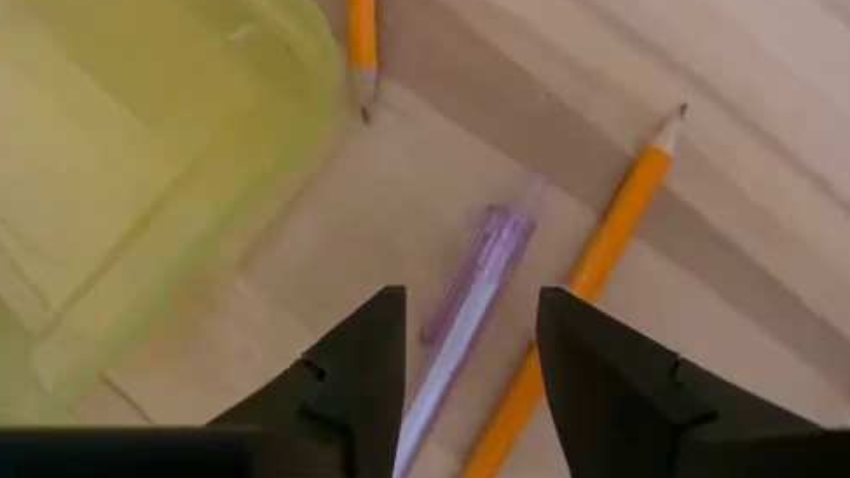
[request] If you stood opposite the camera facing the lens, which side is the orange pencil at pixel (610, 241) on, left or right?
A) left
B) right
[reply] A) left
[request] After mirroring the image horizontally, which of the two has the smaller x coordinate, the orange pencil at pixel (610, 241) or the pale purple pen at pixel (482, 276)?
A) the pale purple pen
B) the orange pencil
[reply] B) the orange pencil
